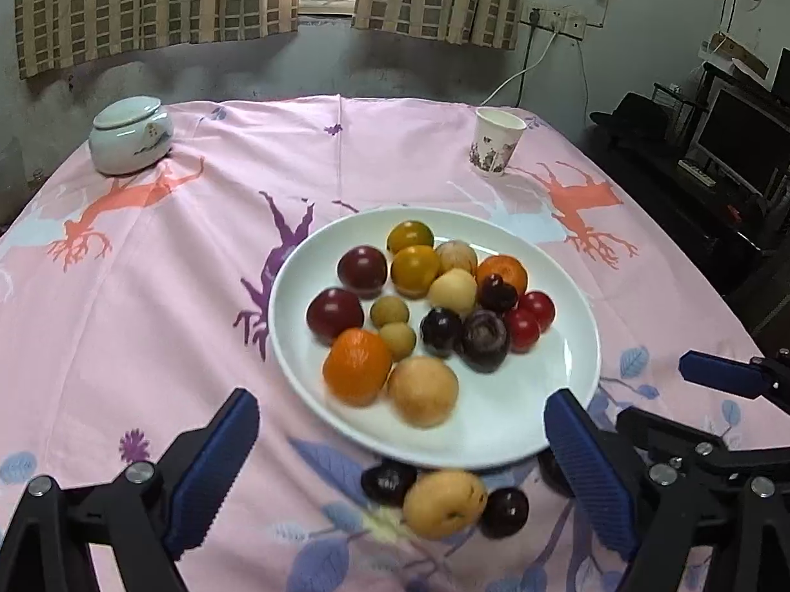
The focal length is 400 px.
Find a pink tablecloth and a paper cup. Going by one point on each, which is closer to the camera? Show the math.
Pink tablecloth: at (142, 274), depth: about 31.5 cm
Paper cup: at (496, 141), depth: about 48.8 cm
Compare the depths: 31.5 < 48.8
Closer to the camera: pink tablecloth
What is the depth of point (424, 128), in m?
0.62
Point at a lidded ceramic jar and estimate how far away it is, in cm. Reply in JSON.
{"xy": [131, 133], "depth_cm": 41.6}
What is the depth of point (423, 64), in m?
1.08
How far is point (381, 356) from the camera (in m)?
0.24
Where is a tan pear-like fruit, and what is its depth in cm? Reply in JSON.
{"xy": [445, 504], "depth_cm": 18.5}
